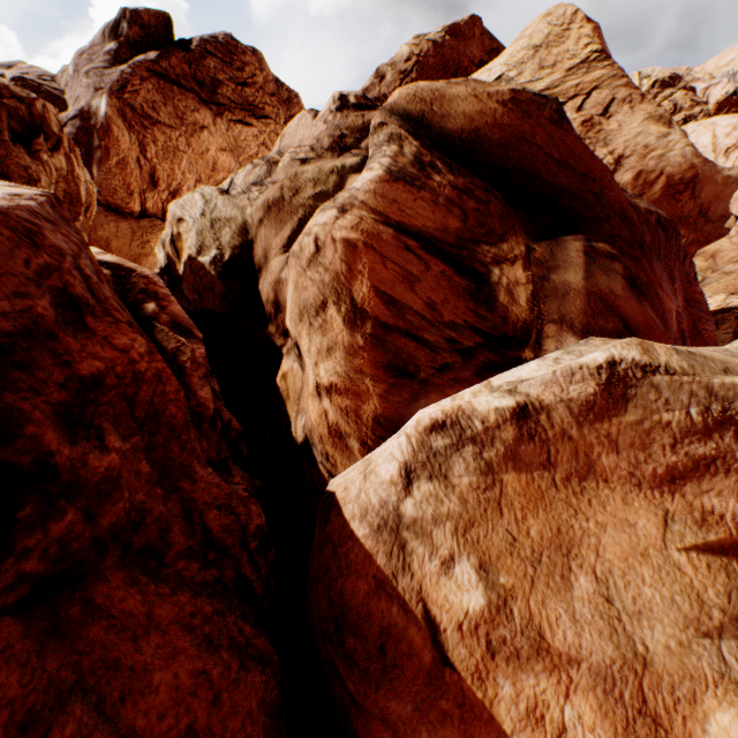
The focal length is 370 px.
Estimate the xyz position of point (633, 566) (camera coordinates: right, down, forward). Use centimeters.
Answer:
(227, 170, 317)

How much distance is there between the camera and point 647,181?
90.9 feet

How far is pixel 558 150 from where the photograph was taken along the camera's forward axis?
831 cm

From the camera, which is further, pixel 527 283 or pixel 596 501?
pixel 527 283

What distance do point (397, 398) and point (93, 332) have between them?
404 cm

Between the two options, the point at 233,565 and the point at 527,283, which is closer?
the point at 233,565

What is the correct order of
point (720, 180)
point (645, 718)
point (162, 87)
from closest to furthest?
point (645, 718) < point (162, 87) < point (720, 180)

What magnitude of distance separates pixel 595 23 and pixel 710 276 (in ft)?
89.8

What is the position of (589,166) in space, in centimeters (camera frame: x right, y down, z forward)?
(504, -462, 843)

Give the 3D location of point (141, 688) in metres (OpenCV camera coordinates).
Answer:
(-1.57, 2.21, 2.54)

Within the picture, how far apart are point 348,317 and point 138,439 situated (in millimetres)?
3415

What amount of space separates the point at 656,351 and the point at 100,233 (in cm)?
2962

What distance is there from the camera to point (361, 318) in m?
5.98

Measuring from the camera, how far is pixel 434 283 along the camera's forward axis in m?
6.85

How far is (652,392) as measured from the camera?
3.15 meters

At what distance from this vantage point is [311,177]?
9602 millimetres

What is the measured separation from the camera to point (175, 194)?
1013 inches

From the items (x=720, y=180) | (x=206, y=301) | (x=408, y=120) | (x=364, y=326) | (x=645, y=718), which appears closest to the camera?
(x=645, y=718)

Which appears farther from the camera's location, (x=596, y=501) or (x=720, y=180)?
(x=720, y=180)

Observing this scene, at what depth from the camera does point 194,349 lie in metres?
5.89

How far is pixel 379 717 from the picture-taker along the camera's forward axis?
11.2 ft

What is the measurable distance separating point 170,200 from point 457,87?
78.9 ft

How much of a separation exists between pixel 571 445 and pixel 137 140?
3074 centimetres
